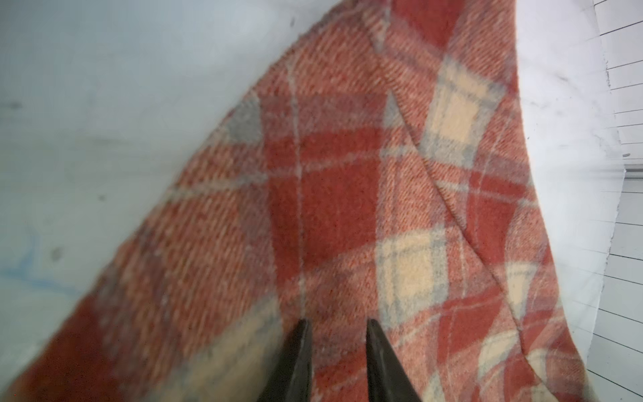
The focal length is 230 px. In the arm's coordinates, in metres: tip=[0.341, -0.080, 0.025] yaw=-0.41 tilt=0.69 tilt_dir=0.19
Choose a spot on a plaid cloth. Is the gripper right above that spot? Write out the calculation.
Plaid cloth: at (351, 204)
Where the gripper would land: (328, 327)
Error right in the image ~ 0.015 m
Error up in the image ~ 0.048 m
Image right, in the arm's axes = (cos(yaw), sin(yaw)) = (cos(-0.41), sin(-0.41)) = (0.917, -0.399)
Image up, in the arm's axes = (-sin(yaw), cos(yaw)) = (0.399, 0.917)
Move = error right * image right + error up * image up = 0.015 * (0.917, -0.399) + 0.048 * (0.399, 0.917) = (0.033, 0.038) m
Target = tip + move = (0.341, -0.080) + (0.033, 0.038) = (0.374, -0.042) m
Distance to move = sqrt(0.033**2 + 0.038**2) = 0.050 m
Lined up (within 0.02 m)? 0.050 >= 0.02, so no
